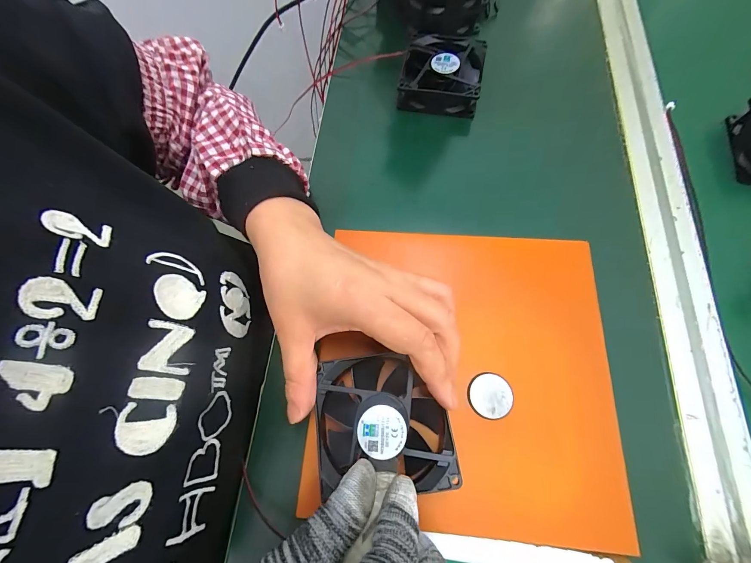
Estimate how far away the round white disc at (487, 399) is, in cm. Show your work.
Edges: (490, 372), (490, 420)
True size ≈ 3.2 cm
Size in pixels = 420 - 372 = 48 px
Focal length ≈ 320 px
Depth = focal length · true size / size in pixels = 320 · 3.2 / 48 = 21.3 cm
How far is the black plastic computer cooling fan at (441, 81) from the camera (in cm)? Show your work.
Edges: (400, 77), (482, 77)
True size ≈ 8.6 cm
Size in pixels = 482 - 400 = 82 px
Depth = focal length · true size / size in pixels = 320 · 8.6 / 82 = 33.6 cm
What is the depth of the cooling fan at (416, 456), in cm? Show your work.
Edges: (324, 362), (324, 501)
True size ≈ 8.5 cm
Size in pixels = 501 - 362 = 139 px
Depth = focal length · true size / size in pixels = 320 · 8.5 / 139 = 19.6 cm
